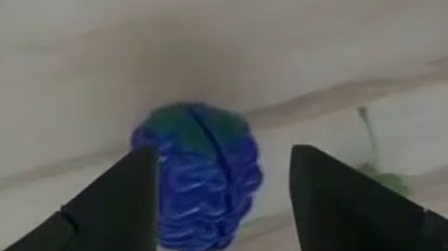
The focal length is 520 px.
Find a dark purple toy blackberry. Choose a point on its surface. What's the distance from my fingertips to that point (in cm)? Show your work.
Where the fingertips would meet: at (230, 172), depth ≈ 11.0 cm
Dark purple toy blackberry: at (197, 134), depth ≈ 17.4 cm
Ahead = object depth - fingertip depth = 17.4 - 11.0 = 6.4 cm
Right of the fingertips ≈ -0.5 cm
Down from the fingertips ≈ -0.1 cm
Total distance = √(ahead² + right² + down²) = √(6.4² + (-0.5)² + (-0.1)²) = 6.4 cm
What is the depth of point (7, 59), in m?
0.205
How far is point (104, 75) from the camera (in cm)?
20.8
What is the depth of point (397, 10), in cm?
21.2
